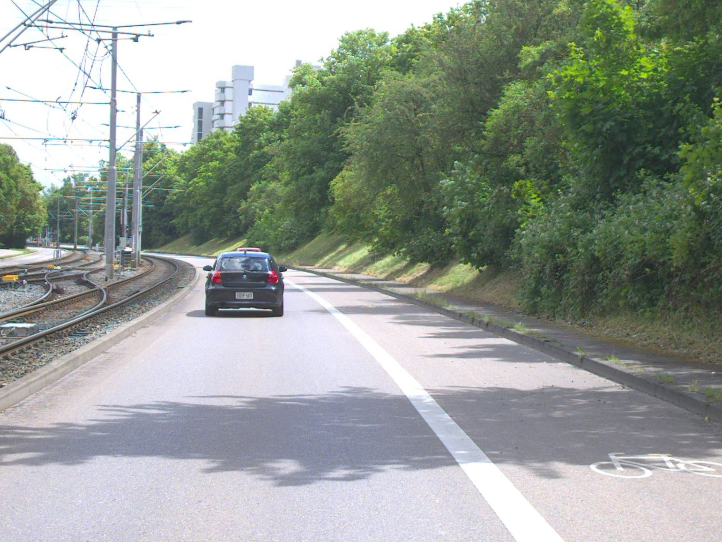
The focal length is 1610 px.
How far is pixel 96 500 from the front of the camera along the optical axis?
9650mm

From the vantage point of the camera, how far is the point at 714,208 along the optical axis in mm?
21215

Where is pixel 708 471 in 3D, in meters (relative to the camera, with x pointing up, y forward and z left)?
(-1.38, 11.15, -2.40)

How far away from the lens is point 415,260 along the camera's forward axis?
70621 mm

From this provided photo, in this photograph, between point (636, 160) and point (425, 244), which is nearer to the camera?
point (636, 160)

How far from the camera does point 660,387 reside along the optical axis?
1672cm

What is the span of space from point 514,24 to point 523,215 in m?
4.73

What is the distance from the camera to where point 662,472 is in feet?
36.4

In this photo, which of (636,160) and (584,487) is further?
(636,160)

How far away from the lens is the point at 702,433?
13418mm

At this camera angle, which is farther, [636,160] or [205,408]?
[636,160]

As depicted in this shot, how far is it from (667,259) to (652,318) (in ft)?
4.75

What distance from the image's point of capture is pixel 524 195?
40743mm

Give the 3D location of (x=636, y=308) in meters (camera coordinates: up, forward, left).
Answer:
(-0.59, 25.99, -4.44)

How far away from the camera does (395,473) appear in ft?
36.1

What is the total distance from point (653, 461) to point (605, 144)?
17994 mm

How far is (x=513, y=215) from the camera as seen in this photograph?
3905 centimetres

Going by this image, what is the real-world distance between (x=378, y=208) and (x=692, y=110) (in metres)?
40.4

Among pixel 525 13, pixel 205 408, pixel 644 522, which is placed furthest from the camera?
pixel 525 13

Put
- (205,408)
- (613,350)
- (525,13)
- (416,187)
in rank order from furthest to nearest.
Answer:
(416,187)
(525,13)
(613,350)
(205,408)

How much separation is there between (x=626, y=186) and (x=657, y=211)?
10.5 ft

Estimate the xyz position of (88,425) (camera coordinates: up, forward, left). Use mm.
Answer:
(-1293, 13458, 2286)

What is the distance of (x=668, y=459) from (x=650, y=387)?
5433 millimetres
